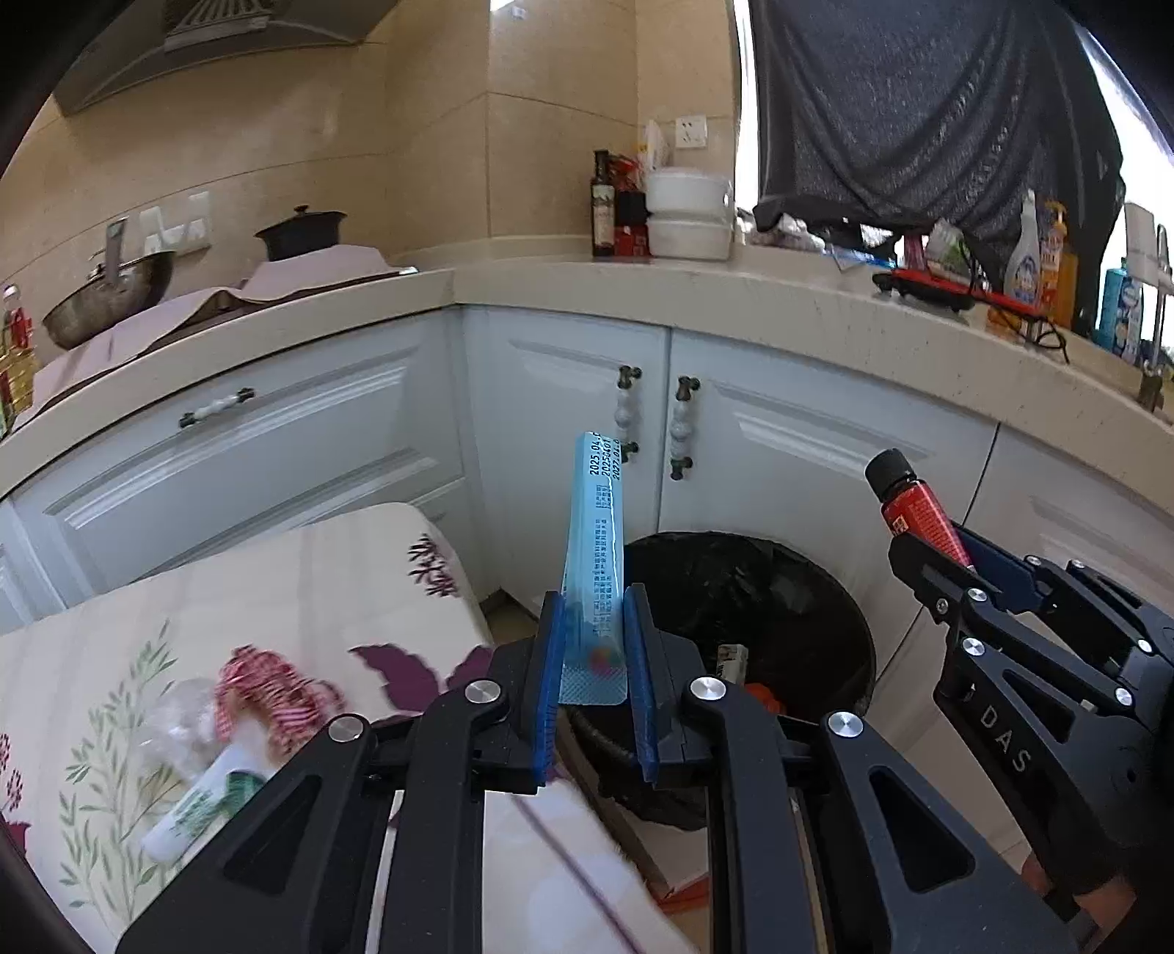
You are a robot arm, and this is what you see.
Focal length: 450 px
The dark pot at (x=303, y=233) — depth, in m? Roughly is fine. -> about 0.61 meters
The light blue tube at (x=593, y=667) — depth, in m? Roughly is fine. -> about 0.12 meters
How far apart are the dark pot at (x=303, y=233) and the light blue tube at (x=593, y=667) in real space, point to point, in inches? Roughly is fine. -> about 36 inches
